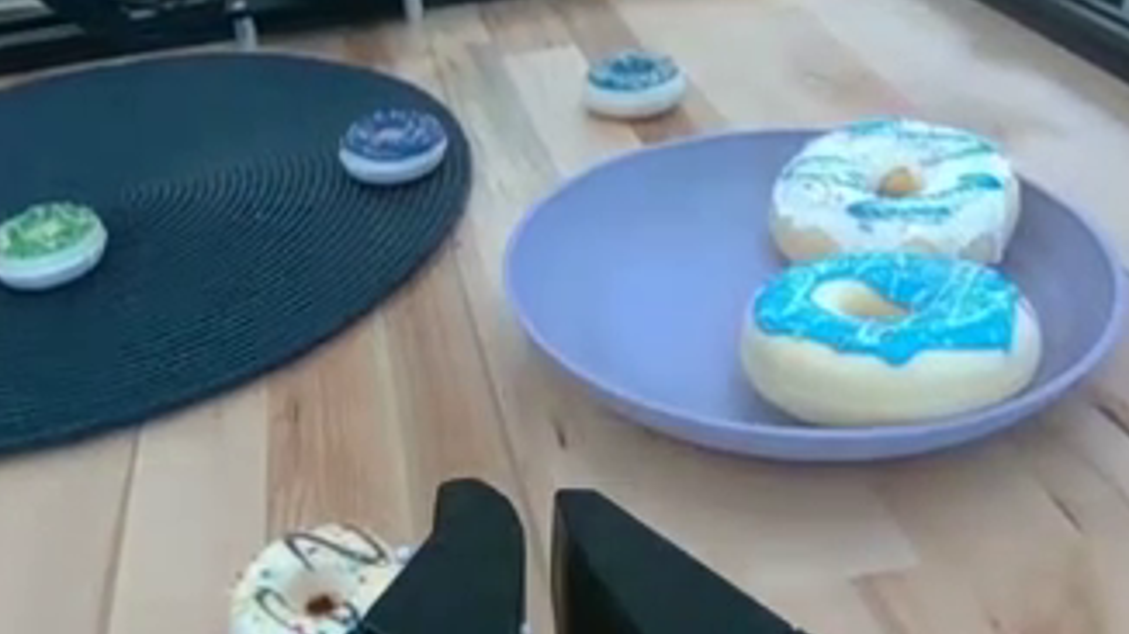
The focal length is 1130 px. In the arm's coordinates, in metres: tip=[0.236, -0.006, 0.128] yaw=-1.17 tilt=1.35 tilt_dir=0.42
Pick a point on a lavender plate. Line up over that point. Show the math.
Lavender plate: at (704, 365)
Where the gripper would land: below the picture
Error right in the picture ≈ 0.069 m
Error up in the picture ≈ 0.221 m
Picture right, in the arm's axes = (cos(yaw), sin(yaw)) = (cos(-1.17), sin(-1.17)) = (0.390, -0.921)
Picture up, in the arm's axes = (-sin(yaw), cos(yaw)) = (0.921, 0.390)
Move = error right × picture right + error up × picture up = 0.069 × (0.390, -0.921) + 0.221 × (0.921, 0.390) = (0.230, 0.023) m
Target = tip + move = (0.236, -0.006) + (0.230, 0.023) = (0.466, 0.017) m
Length of the move = √(0.230² + 0.023²) = 0.231 m
Lined up already (within 0.02 m)? 0.231 ≥ 0.02, so no
